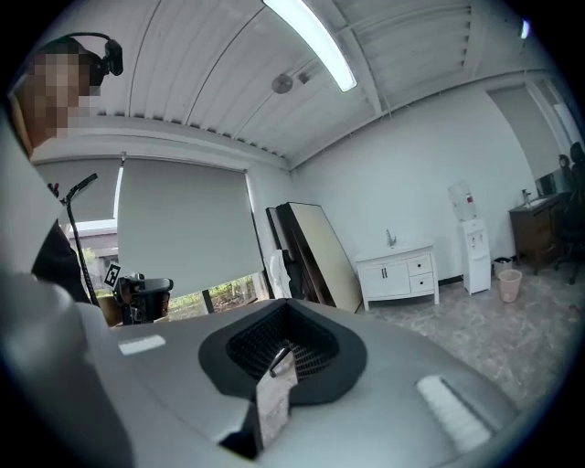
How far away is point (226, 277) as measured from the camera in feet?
5.437

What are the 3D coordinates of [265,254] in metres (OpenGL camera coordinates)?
(-0.366, -0.368, -2.090)

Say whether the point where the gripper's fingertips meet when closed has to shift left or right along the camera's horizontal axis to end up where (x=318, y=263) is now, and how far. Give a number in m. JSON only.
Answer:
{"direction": "right", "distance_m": 0.379}

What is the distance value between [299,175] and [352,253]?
1.934m

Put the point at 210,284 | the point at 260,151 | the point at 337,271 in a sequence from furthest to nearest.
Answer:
the point at 260,151, the point at 337,271, the point at 210,284

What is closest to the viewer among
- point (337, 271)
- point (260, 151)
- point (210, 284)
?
point (210, 284)

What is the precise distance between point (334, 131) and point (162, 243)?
3020 mm

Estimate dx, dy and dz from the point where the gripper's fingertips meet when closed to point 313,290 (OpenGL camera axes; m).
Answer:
(0.335, -0.741, -1.638)

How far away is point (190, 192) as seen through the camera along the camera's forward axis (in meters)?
1.548

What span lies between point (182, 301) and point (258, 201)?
172.8 centimetres

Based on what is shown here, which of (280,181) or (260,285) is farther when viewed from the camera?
(280,181)

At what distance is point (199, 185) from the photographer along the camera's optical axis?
5.420 feet

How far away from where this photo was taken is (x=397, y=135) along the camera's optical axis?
160.4 cm

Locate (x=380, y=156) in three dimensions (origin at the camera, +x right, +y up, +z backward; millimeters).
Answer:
(1466, 1188, -1832)

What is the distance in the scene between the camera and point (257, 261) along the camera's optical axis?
2070mm

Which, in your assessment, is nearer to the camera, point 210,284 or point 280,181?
point 210,284

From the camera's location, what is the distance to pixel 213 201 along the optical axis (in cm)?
176.3

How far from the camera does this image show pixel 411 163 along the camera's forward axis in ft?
5.066

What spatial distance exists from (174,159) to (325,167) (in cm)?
249.2

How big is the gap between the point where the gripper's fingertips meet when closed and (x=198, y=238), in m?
1.795

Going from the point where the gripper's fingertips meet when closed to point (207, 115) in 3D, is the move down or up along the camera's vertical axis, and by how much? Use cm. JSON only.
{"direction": "up", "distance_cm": 150.4}

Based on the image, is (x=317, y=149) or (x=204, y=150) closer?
(x=204, y=150)

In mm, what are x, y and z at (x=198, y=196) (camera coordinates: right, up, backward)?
(-1203, 460, -1624)

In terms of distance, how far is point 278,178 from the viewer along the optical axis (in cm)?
256.5

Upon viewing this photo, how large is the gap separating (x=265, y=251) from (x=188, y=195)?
1335 millimetres

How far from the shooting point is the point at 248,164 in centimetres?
214.7

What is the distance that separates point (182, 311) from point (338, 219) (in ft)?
8.879
